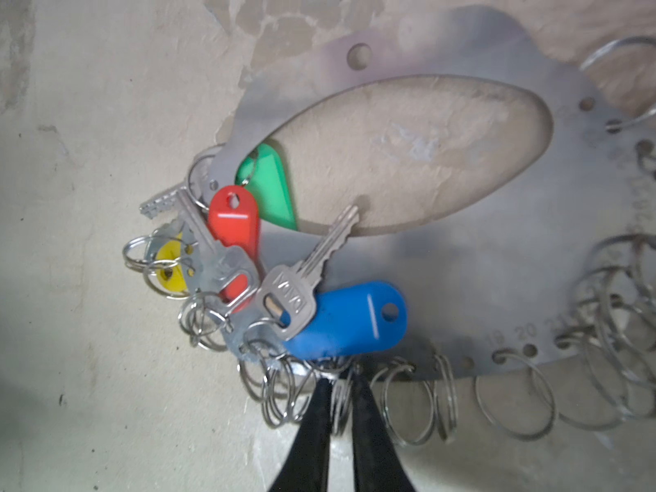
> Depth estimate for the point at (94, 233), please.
157 millimeters.
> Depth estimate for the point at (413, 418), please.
100 millimeters.
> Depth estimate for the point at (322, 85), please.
113 millimeters.
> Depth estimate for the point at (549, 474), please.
85 millimeters.
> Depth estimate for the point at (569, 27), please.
85 millimeters.
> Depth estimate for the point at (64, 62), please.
168 millimeters.
